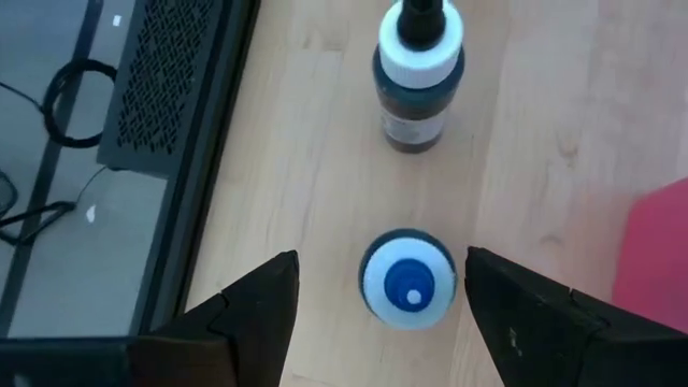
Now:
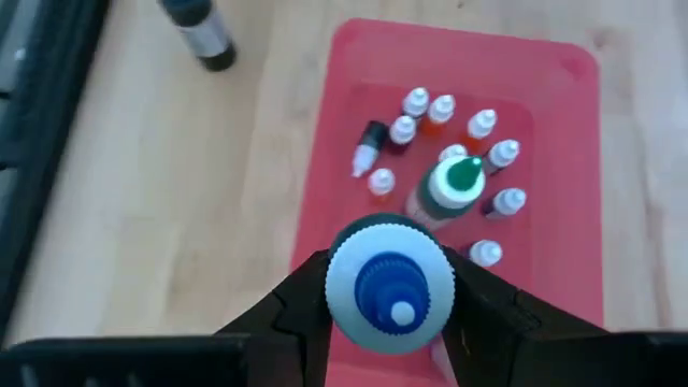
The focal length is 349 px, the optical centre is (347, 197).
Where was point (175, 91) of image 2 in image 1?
[344, 182]
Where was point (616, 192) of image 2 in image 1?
out of view
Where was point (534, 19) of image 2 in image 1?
out of view
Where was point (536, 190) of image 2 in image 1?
out of view
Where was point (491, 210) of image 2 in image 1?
out of view
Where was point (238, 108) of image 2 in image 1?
[446, 221]
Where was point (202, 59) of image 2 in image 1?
[400, 143]
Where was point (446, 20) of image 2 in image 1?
out of view
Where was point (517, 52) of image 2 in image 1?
out of view
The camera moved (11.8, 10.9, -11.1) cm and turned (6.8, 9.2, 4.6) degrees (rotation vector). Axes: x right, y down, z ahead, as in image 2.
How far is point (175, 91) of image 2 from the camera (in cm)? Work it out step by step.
In image 1: (344, 182)
Lens distortion: small
Without the rotation = (344, 182) rotated by (-6.8, -9.2, -4.6) degrees = (288, 226)
Shift in y = 226 − 91 = 135 px
Pixels from centre = 226 − 197 = 29 px
Depth = (focal length × move down − pixels from centre × move ahead) / shift = (349 × 10.9 − 29 × (-11.1)) / 135 = (3804.1 − (-321.9)) / 135 = 4126 / 135 = 30.6 cm
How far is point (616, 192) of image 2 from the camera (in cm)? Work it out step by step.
In image 1: out of view, so can't triangulate
Estimated depth ≈ 27.6 cm
